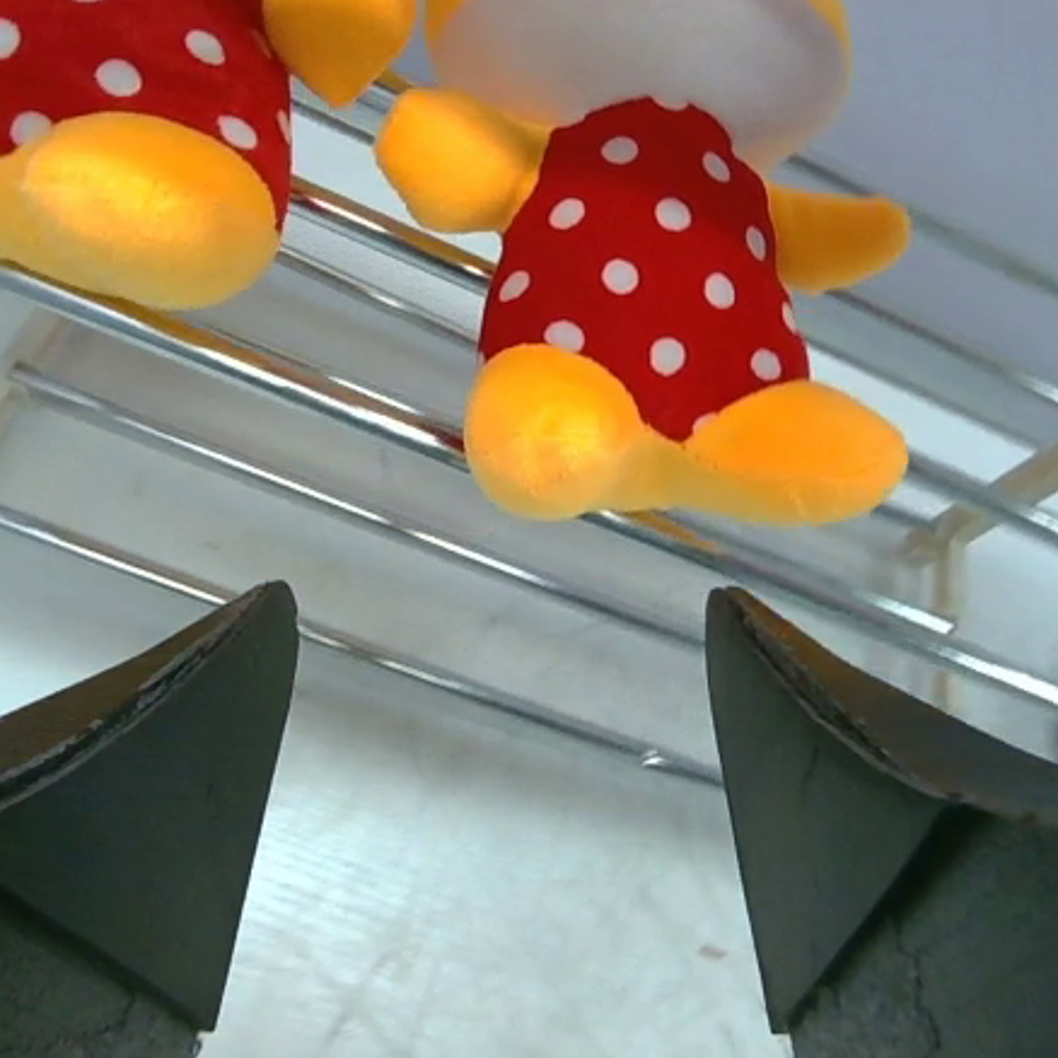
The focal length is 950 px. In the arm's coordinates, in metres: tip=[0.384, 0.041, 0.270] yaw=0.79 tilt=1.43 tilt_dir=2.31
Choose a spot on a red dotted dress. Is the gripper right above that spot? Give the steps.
Red dotted dress: at (641, 254)
Where the gripper would land: (304, 863)
Error right in the picture ≈ 0.028 m
Error up in the picture ≈ 0.085 m
Picture right, in the arm's axes = (cos(yaw), sin(yaw)) = (cos(0.79), sin(0.79)) = (0.704, 0.710)
Picture up, in the arm's axes = (-sin(yaw), cos(yaw)) = (-0.710, 0.704)
Move = error right × picture right + error up × picture up = 0.028 × (0.704, 0.710) + 0.085 × (-0.710, 0.704) = (-0.041, 0.080) m
Target = tip + move = (0.384, 0.041) + (-0.041, 0.080) = (0.343, 0.121) m
Distance to move = √((-0.041)² + 0.080²) = 0.090 m
Lined up (within 0.02 m)? 0.090 ≥ 0.02, so no
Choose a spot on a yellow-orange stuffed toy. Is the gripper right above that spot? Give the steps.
Yellow-orange stuffed toy: at (641, 54)
Where the gripper would land: (304, 863)
Error right in the picture ≈ 0.025 m
Error up in the picture ≈ 0.138 m
Picture right, in the arm's axes = (cos(yaw), sin(yaw)) = (cos(0.79), sin(0.79)) = (0.704, 0.710)
Picture up, in the arm's axes = (-sin(yaw), cos(yaw)) = (-0.710, 0.704)
Move = error right × picture right + error up × picture up = 0.025 × (0.704, 0.710) + 0.138 × (-0.710, 0.704) = (-0.080, 0.115) m
Target = tip + move = (0.384, 0.041) + (-0.080, 0.115) = (0.304, 0.156) m
Distance to move = √((-0.080)² + 0.115²) = 0.140 m
Lined up (within 0.02 m)? 0.140 ≥ 0.02, so no
